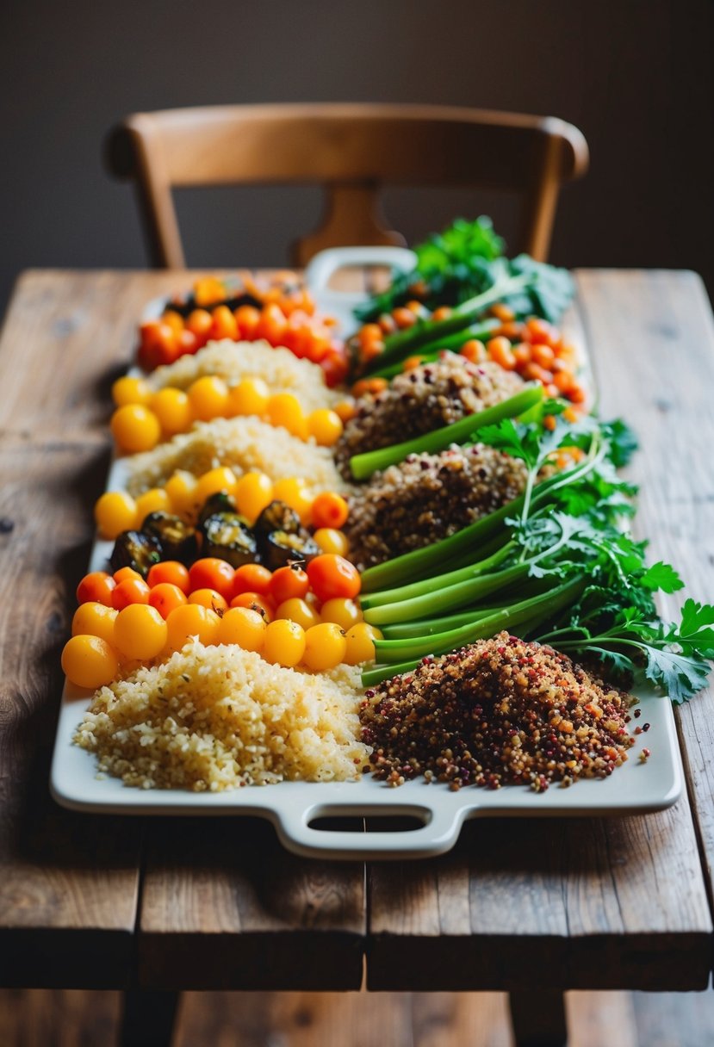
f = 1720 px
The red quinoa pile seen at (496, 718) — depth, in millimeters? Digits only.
857
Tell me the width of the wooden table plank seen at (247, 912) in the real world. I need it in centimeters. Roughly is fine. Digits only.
11
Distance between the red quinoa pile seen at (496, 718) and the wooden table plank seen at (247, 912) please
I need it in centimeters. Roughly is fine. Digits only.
16
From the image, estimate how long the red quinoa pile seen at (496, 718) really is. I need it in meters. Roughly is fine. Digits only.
0.13
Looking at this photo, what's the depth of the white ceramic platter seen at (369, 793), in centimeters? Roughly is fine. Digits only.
84
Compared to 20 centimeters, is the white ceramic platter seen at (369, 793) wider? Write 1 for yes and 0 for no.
1
